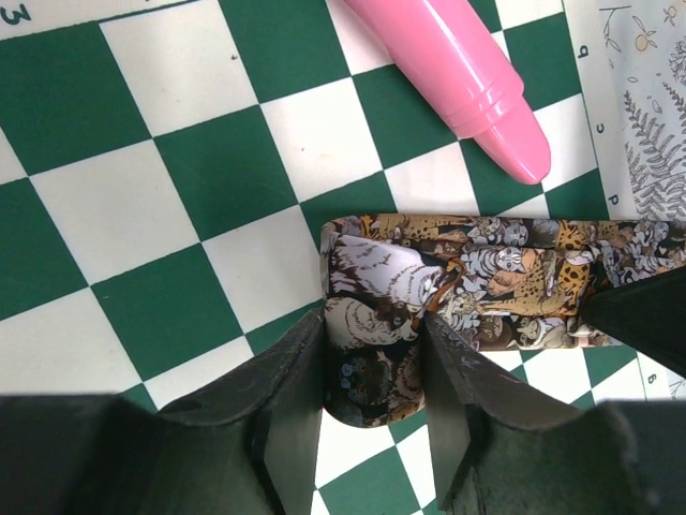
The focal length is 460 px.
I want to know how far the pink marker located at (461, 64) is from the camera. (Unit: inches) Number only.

6.2

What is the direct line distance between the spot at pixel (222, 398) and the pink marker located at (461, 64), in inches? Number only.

5.3

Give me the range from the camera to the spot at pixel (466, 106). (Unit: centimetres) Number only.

16.4

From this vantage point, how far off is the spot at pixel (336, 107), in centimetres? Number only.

17.4

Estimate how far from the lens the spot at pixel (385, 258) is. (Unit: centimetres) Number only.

12.1

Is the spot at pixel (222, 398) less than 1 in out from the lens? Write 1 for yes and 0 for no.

0

